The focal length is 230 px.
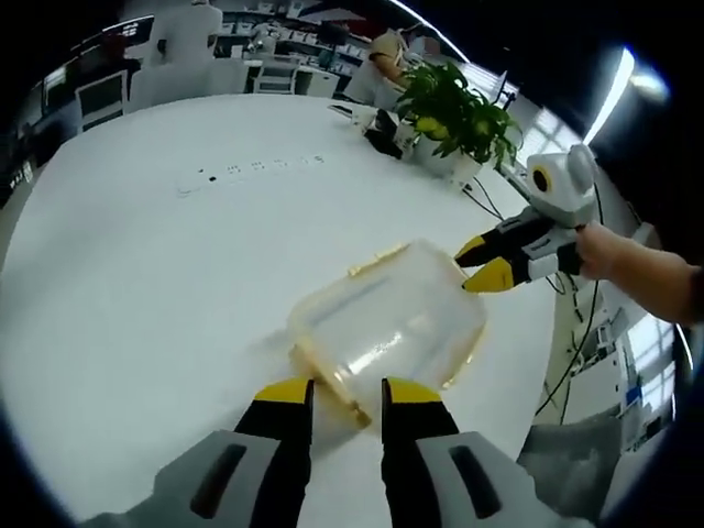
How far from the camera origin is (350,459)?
0.482 ft

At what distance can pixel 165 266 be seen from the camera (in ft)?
0.602

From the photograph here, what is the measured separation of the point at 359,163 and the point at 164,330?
455 millimetres

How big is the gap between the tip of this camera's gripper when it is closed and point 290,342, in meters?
0.085

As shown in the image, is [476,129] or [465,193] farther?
[465,193]

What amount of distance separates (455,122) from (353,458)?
2.165ft

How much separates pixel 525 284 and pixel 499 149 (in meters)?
0.361

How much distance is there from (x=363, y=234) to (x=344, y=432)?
0.242 m

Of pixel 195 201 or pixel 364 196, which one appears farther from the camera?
pixel 364 196

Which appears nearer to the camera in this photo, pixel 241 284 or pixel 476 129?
pixel 241 284

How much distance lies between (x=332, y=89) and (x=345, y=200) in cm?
300.8

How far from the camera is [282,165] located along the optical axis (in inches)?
13.99

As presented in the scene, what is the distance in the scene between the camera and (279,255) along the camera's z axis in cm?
24.5

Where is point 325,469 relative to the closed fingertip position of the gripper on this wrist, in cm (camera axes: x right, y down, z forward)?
(-1.6, 10.6, 1.1)

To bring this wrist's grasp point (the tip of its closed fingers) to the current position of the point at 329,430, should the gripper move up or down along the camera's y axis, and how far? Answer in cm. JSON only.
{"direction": "down", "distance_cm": 7.8}

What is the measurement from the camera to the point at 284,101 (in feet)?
2.051

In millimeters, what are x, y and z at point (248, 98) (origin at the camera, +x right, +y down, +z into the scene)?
(-340, -590, 569)

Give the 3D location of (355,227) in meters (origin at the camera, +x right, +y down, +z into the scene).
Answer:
(0.010, -0.063, 0.319)

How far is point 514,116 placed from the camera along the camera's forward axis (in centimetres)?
333.9

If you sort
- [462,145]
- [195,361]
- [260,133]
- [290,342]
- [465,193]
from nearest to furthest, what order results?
[195,361] < [290,342] < [260,133] < [462,145] < [465,193]

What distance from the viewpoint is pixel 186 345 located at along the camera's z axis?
15.4cm

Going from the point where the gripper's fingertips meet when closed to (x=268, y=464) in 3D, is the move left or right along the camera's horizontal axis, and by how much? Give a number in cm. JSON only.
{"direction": "left", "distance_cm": 2.0}

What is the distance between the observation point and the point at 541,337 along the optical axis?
35.4 cm

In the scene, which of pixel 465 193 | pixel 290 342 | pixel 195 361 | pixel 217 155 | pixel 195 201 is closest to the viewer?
pixel 195 361

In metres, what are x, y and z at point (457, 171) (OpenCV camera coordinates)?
(0.295, -0.276, 0.540)

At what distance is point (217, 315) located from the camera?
0.596 feet

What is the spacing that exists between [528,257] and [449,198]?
0.423m
